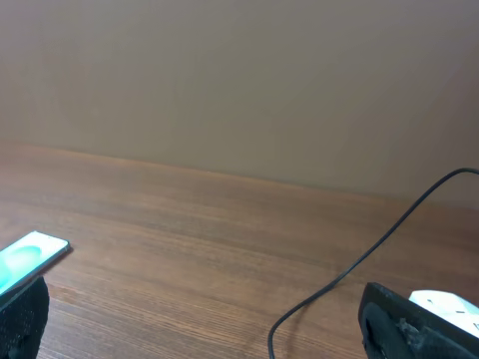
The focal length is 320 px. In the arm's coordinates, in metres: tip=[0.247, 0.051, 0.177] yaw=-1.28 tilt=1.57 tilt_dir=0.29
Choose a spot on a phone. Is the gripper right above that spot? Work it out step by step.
Phone: pixel (11, 267)
Going straight down, the gripper lands: below the image
Offset right in the image ≈ -0.215 m
Offset up in the image ≈ 0.219 m
Image right, in the arm's axes = (cos(yaw), sin(yaw)) = (cos(-1.28), sin(-1.28)) = (0.287, -0.958)
Image up, in the arm's axes = (-sin(yaw), cos(yaw)) = (0.958, 0.287)
Move = offset right × image right + offset up × image up = -0.215 × (0.287, -0.958) + 0.219 × (0.958, 0.287) = (0.148, 0.269) m
Goal = tip + move = (0.247, 0.051) + (0.148, 0.269) = (0.395, 0.320) m
Length of the move = √(0.148² + 0.269²) = 0.307 m
Lined up (within 0.02 m)? 0.307 ≥ 0.02, so no
